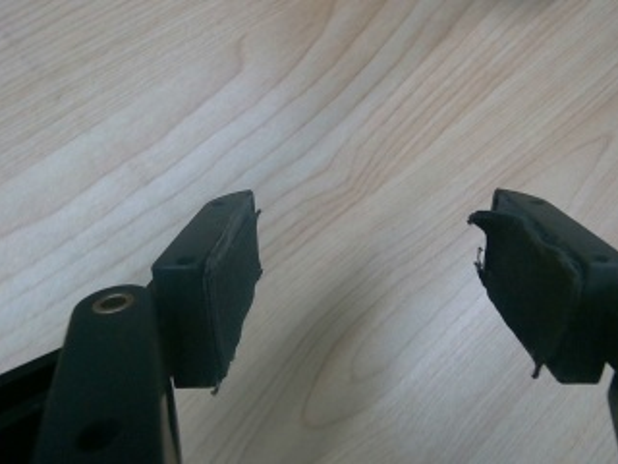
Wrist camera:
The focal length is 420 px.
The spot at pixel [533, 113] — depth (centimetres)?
Around 17.5 centimetres.
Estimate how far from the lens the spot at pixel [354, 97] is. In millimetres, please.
Its depth is about 172 millimetres.
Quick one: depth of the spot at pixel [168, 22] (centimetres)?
Around 17.6 centimetres.
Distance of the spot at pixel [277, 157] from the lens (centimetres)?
The depth is 16.3 centimetres.
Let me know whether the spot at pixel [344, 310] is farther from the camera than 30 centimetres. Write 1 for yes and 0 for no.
0
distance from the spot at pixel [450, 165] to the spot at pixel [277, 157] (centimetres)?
Estimated: 7.0 centimetres.
